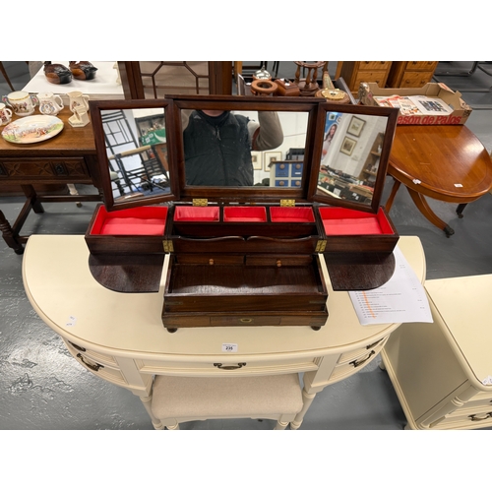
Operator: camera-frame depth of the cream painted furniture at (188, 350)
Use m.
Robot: Looks like 1.19 meters.
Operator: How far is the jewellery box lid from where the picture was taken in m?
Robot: 1.23 meters, roughly.
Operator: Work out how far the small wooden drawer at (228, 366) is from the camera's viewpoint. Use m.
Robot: It's about 1.27 meters away.
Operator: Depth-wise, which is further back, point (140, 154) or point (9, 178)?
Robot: Point (9, 178), it's more distant.
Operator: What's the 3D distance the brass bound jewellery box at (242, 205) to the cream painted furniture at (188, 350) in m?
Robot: The distance is about 0.43 meters.
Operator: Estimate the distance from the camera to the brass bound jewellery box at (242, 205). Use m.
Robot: 1.32 meters or so.
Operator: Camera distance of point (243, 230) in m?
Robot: It's 1.26 meters away.
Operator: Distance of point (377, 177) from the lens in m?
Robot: Depth: 1.25 meters.
